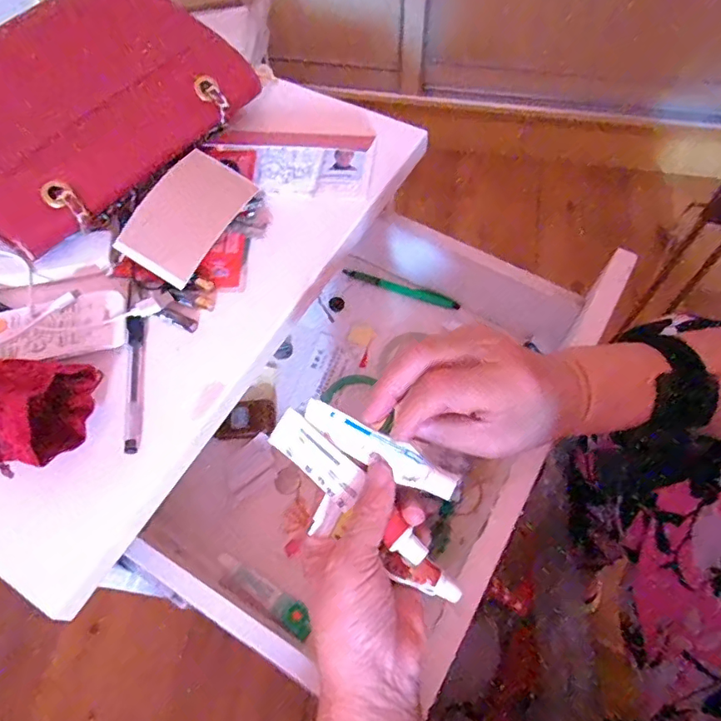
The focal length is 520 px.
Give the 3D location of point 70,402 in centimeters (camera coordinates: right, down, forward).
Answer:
(-18.1, 2.6, 32.6)

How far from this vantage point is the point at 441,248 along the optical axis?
52.7 cm

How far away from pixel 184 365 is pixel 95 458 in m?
0.09

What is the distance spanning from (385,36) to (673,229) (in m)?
0.67

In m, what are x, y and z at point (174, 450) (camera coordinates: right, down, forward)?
(-0.127, 0.061, 0.356)

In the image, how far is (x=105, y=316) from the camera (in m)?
0.38

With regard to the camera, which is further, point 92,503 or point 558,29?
point 558,29

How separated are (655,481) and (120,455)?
38.9cm

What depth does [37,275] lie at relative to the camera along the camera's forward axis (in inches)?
16.13

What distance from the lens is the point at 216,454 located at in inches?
19.74

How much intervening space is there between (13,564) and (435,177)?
1.09 m

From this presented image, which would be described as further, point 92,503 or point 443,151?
point 443,151

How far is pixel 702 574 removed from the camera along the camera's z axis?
403 mm

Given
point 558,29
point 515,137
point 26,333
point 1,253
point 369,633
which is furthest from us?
point 515,137

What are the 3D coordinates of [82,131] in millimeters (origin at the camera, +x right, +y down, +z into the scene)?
(-232, -191, 436)

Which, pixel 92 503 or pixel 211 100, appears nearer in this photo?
pixel 92 503

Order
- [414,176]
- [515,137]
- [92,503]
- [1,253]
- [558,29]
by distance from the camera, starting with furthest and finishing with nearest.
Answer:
1. [414,176]
2. [515,137]
3. [558,29]
4. [1,253]
5. [92,503]

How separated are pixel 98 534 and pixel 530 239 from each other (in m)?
1.07

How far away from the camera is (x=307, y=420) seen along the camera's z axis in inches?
12.17

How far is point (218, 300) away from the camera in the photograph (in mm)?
409

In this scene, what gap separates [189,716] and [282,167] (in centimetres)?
73.9

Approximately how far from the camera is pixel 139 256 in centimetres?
40.9

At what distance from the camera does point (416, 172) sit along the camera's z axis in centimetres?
118.3
